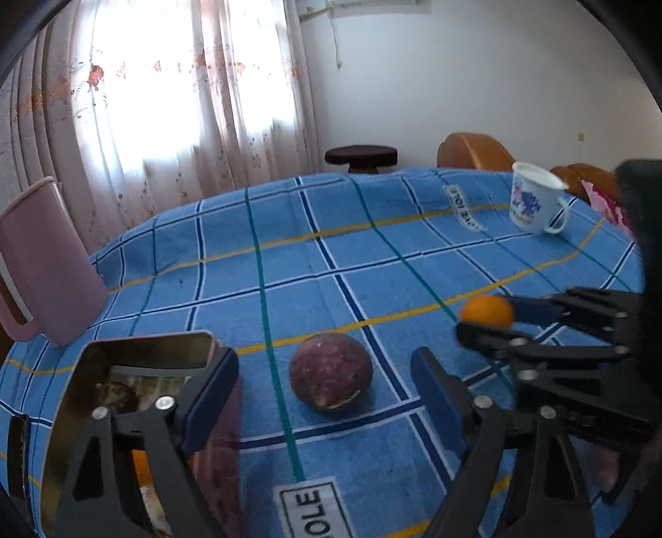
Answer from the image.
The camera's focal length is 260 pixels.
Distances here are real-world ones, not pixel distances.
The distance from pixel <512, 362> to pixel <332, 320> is 15 cm.
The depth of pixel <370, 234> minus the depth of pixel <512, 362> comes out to 23 cm.
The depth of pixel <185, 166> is 99 cm.
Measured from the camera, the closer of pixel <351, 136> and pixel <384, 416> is pixel <384, 416>.
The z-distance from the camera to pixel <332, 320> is 21 cm.
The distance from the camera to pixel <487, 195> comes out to 35 cm.
